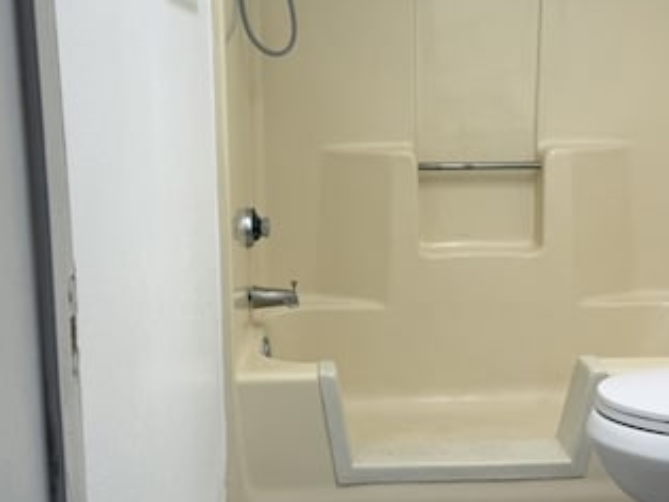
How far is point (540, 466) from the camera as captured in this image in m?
2.29

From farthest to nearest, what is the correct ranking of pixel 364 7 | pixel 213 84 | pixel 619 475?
pixel 364 7
pixel 213 84
pixel 619 475

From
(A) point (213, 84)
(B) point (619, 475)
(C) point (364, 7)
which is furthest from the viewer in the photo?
(C) point (364, 7)

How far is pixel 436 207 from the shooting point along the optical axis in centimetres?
298

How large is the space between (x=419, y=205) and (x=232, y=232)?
0.87 metres

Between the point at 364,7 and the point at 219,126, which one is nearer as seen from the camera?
the point at 219,126

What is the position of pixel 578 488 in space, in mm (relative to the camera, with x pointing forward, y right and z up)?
(2295, 588, -566)

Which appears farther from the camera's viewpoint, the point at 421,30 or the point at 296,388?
the point at 421,30

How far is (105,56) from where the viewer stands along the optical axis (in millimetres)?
1050

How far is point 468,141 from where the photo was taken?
9.72 ft

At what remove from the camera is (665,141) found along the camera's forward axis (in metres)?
2.96

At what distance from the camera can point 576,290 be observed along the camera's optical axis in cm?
294

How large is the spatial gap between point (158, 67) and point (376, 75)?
159 centimetres

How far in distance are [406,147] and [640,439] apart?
143 cm

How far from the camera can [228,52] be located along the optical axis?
235 cm

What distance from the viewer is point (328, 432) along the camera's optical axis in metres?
2.26

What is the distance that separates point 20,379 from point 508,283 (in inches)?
99.0

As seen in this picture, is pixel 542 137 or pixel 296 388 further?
pixel 542 137

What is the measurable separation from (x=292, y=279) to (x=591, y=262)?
0.94 m

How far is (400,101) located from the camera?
2.94 m

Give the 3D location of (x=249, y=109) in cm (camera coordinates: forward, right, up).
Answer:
(281, -25, 43)

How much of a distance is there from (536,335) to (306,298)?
2.36 ft

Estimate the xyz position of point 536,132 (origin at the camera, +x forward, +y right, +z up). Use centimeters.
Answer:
(296, 64, 38)
